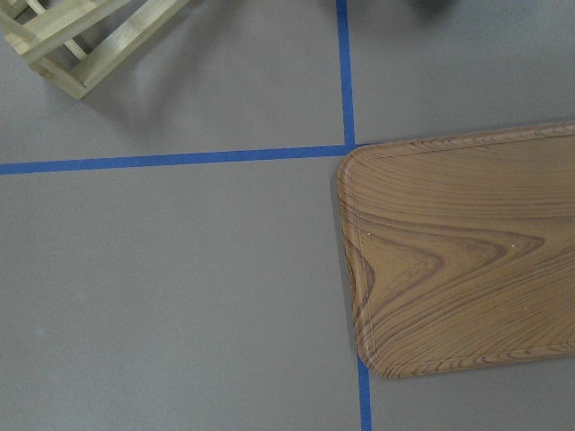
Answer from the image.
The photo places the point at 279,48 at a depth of 0.399 metres.
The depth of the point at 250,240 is 0.396 metres.
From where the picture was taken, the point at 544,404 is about 0.392 metres away.
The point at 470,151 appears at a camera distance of 0.385 metres.
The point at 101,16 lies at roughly 0.326 metres from the camera.
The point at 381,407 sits 0.392 metres from the camera.
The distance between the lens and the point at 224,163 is 0.397 metres.
